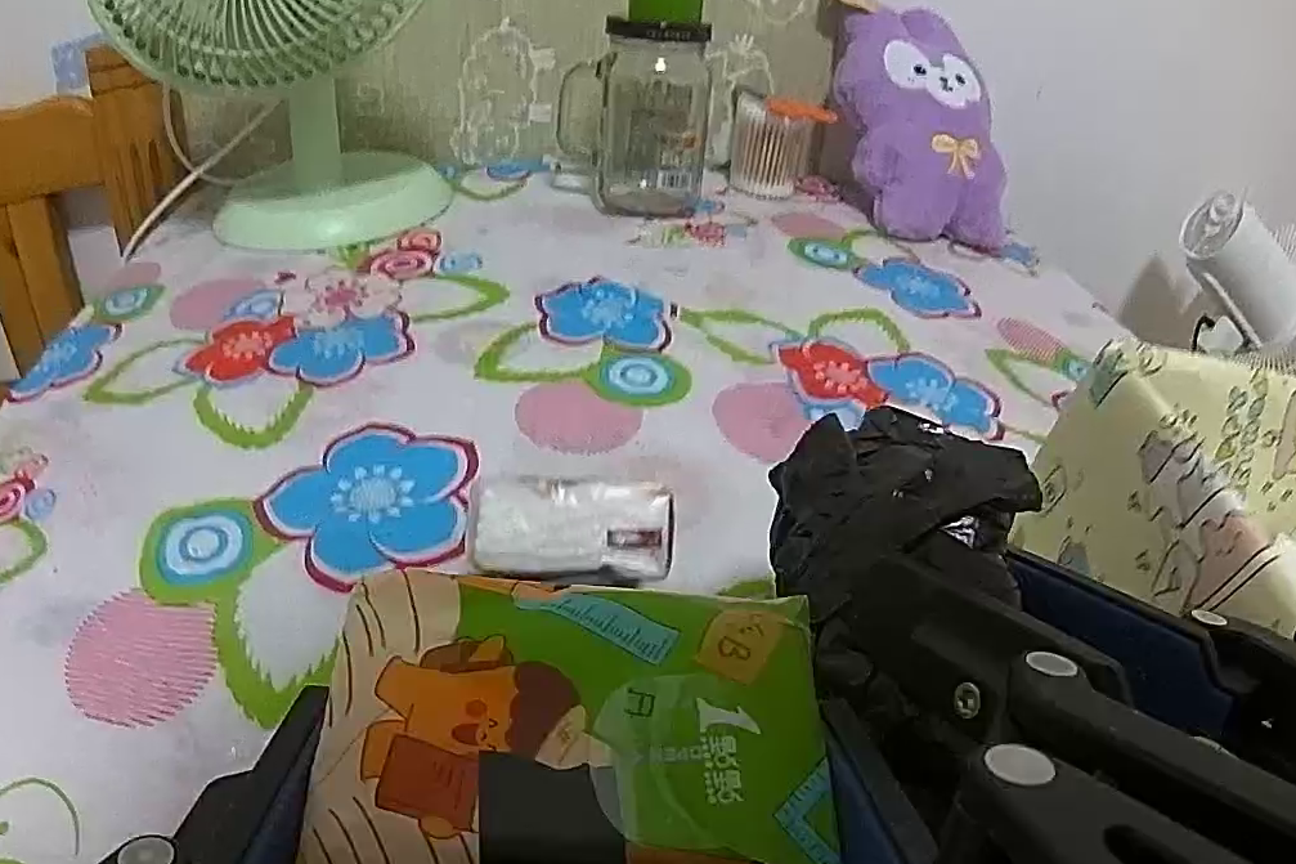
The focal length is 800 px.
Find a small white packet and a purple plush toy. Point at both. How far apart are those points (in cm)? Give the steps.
Small white packet: pixel (573, 525), depth: about 19.8 cm
Purple plush toy: pixel (923, 125), depth: about 51.0 cm
Difference in the image plane: about 39.1 cm
Depth difference = 51.0 - 19.8 = 31.2 cm
Total distance = sqrt(difference in the image plane^2 + depth difference^2) = sqrt(39.1^2 + 31.2^2) = 50.0 cm
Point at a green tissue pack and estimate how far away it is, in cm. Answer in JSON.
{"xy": [573, 730], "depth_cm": 10.1}
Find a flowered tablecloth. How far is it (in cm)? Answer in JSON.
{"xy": [148, 421], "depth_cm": 32.5}
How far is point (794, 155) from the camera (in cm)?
56.9
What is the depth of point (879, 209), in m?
0.54
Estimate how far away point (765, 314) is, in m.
0.42
